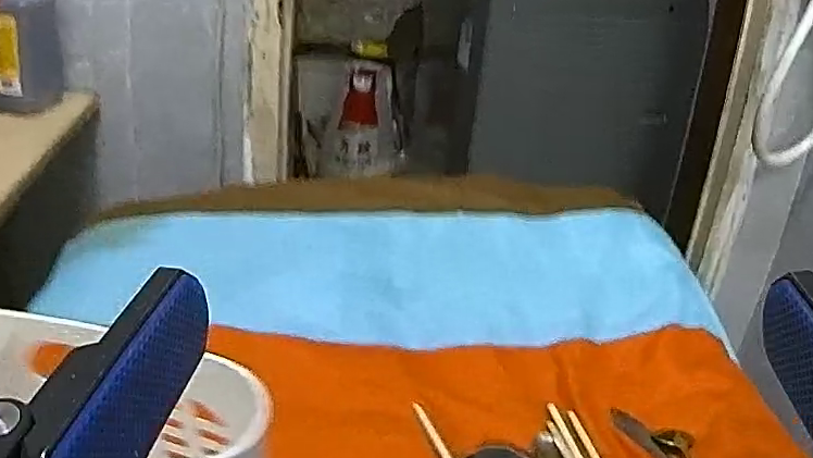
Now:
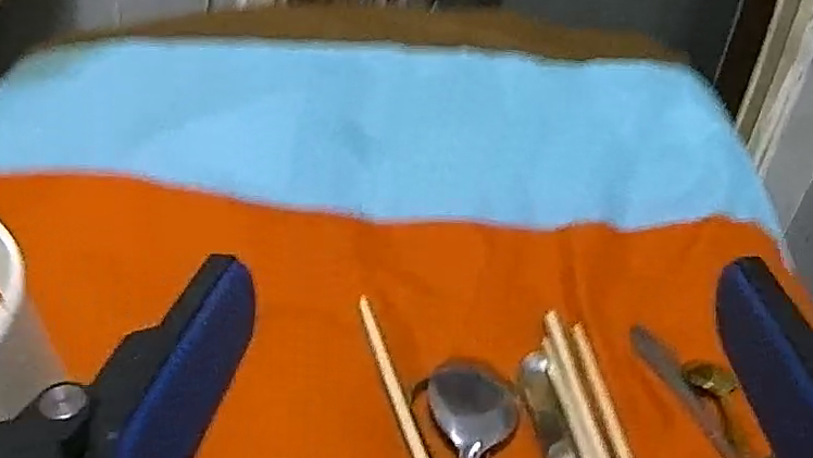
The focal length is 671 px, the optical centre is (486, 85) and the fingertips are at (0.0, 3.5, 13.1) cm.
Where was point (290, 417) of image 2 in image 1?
out of view
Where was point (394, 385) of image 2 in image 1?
out of view
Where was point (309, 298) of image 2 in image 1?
[375, 407]
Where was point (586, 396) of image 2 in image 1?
[584, 457]
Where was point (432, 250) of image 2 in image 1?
[459, 367]
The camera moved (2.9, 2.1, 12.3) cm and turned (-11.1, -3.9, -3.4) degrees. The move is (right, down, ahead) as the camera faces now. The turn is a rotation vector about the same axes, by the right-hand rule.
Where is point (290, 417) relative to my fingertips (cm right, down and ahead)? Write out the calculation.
In image 1: out of view, so can't triangulate
Depth ≈ 22.9 cm
Right of the camera ≈ -7.6 cm
Down from the camera ≈ 12.8 cm
From the fingertips = (right, down, depth) - fingertips = (-7.6, 12.8, 22.9) - (0.0, 3.5, 13.1) = (-7.6, 9.3, 9.8) cm
Would the fingertips close on that exact spot? no
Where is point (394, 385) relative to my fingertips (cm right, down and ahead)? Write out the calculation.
In image 1: out of view, so can't triangulate
Depth ≈ 24.8 cm
Right of the camera ≈ -3.7 cm
Down from the camera ≈ 12.0 cm
From the fingertips = (right, down, depth) - fingertips = (-3.7, 12.0, 24.8) - (0.0, 3.5, 13.1) = (-3.7, 8.5, 11.7) cm
Would the fingertips close on that exact spot? no
